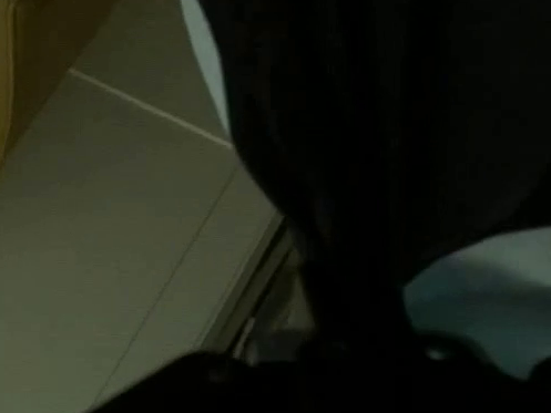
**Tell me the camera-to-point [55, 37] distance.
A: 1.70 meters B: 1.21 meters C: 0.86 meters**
C

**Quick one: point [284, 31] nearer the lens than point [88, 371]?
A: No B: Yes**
B

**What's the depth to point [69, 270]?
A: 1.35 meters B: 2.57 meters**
A

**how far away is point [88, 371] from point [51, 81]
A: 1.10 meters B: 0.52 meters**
B

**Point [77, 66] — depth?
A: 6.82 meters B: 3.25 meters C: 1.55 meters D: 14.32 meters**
C

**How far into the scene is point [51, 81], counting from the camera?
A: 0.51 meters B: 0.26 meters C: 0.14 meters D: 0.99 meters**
D

